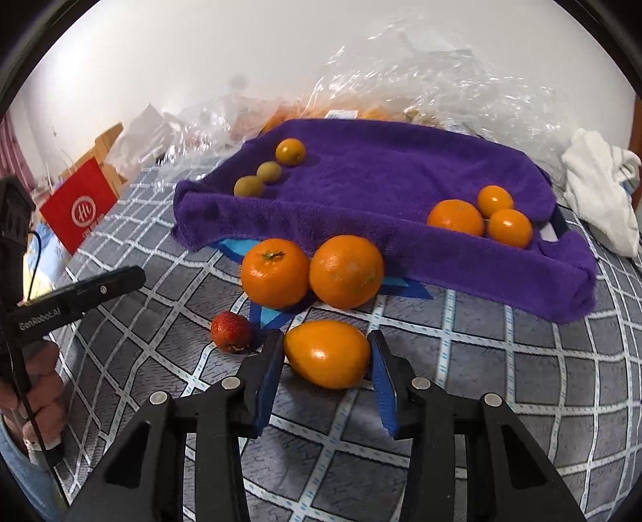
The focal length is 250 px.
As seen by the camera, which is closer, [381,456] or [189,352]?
[381,456]

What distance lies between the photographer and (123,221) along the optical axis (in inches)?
10.06

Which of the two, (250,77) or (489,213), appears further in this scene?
(250,77)

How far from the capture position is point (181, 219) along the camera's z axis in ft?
0.599

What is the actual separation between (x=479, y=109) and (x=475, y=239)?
30.9cm

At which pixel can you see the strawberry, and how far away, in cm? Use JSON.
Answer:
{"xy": [231, 330], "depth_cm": 12.2}

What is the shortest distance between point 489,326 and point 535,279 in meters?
0.042

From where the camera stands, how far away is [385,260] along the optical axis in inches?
5.86

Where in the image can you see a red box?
[78, 209]

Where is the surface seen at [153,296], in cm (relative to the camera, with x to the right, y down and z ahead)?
(-13.8, 1.9, 16.1)

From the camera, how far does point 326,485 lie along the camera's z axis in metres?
0.081

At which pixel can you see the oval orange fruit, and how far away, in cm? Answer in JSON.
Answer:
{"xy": [326, 354], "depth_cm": 9.7}

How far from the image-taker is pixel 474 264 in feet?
0.415

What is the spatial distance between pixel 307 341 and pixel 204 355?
73mm

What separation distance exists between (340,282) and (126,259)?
9.04 inches

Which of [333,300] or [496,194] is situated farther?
[496,194]

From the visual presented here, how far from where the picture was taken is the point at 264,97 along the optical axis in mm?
419

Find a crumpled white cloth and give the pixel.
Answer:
(602, 193)

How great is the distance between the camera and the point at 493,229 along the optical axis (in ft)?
0.493

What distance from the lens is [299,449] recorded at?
94 mm

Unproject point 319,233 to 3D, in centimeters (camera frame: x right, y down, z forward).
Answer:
(-0.4, -2.5, 15.4)
